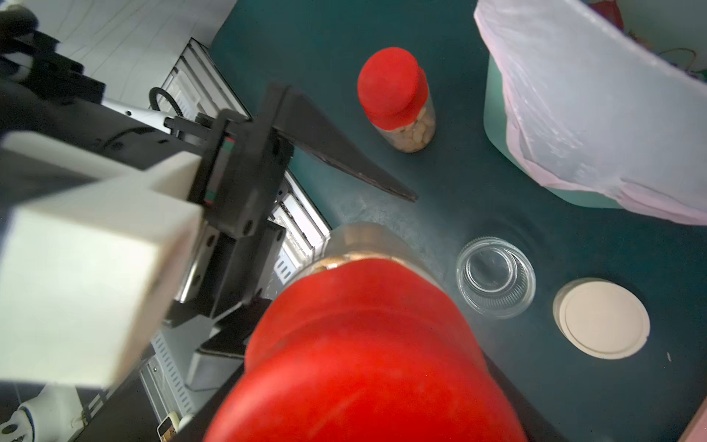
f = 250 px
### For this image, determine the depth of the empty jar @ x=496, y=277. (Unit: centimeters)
32.8 centimetres

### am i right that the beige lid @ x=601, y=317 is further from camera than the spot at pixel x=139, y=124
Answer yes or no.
yes

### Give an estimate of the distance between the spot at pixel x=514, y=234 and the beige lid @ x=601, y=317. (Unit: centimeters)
11.7 centimetres

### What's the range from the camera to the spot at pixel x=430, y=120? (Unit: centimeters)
30.8 centimetres

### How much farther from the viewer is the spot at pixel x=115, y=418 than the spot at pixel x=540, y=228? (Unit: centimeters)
25.2 centimetres

